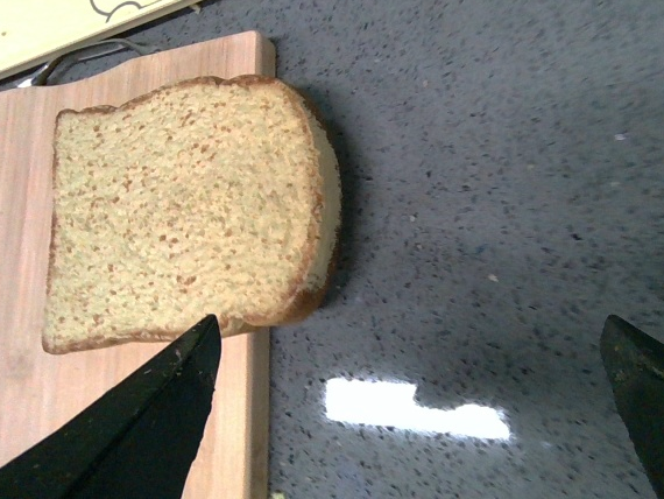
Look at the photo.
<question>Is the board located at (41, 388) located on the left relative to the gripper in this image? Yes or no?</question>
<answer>Yes.</answer>
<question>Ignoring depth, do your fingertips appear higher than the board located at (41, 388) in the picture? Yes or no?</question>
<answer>Yes.</answer>
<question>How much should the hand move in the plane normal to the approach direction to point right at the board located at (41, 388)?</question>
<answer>Left by 163 mm and down by 109 mm.</answer>
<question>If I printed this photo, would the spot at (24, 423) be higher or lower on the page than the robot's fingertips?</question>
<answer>Lower.</answer>
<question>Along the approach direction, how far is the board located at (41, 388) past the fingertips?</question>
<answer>75 mm.</answer>
